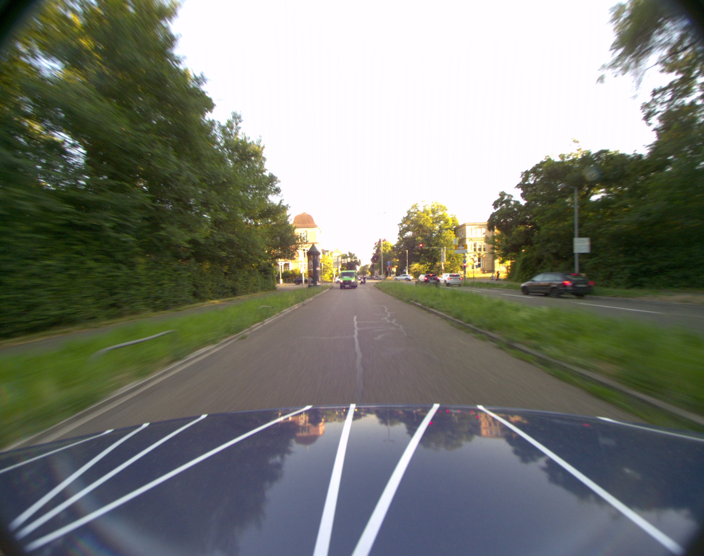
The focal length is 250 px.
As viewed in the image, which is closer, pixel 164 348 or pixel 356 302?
pixel 164 348

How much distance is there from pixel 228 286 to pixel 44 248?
10835 millimetres

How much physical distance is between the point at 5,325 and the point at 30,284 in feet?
3.37

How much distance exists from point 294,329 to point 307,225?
61.7 m

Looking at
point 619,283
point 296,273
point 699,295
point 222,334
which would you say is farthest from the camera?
point 296,273

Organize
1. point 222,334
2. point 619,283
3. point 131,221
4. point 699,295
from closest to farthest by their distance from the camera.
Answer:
1. point 222,334
2. point 131,221
3. point 699,295
4. point 619,283

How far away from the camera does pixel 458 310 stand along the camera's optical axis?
8.79 m

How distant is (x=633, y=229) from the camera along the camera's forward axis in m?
15.8

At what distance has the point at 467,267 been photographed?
242ft

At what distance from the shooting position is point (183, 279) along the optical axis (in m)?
11.9

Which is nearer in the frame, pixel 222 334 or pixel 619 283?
pixel 222 334

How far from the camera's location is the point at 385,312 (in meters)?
10.9

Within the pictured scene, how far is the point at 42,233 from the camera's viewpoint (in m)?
6.52

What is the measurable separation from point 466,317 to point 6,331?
1202cm

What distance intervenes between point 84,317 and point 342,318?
26.2ft

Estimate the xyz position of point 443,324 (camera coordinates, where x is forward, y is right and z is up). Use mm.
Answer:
(8101, 2944, -1439)

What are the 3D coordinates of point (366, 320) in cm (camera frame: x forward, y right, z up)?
(910, 49, -146)

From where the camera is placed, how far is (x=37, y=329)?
6.29 m

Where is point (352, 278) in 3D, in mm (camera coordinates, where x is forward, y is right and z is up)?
(31071, -56, 292)

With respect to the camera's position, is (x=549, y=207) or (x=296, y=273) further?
(x=296, y=273)

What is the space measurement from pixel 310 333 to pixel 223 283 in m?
11.7

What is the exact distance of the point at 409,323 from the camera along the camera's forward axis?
27.8 ft

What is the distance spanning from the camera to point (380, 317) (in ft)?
32.2
